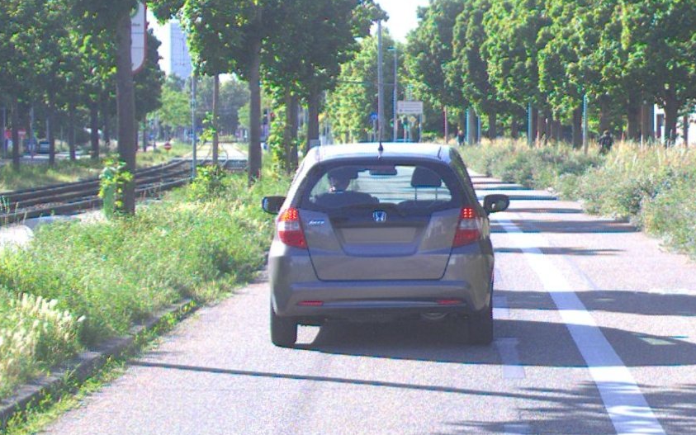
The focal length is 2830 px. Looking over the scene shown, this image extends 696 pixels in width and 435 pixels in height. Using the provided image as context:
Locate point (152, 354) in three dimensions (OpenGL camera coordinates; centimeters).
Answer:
(-139, -97, -2025)

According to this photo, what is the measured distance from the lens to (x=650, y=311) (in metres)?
24.5

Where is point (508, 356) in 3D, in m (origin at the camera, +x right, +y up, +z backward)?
(1.14, -0.98, -20.12)

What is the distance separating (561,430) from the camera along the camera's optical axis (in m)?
15.1

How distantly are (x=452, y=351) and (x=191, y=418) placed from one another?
484 cm

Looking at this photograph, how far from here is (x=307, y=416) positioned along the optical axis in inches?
625

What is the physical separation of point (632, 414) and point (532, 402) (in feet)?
3.50

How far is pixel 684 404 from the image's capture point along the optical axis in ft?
53.9

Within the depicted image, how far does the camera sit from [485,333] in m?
22.1

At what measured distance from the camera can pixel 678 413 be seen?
15896 millimetres

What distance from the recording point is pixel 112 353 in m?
19.4

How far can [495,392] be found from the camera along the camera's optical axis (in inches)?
680

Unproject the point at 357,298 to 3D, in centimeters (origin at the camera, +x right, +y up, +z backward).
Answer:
(6, -57, -2015)

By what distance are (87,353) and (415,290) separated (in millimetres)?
2569

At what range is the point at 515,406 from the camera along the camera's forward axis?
643 inches

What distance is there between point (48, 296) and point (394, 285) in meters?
2.55
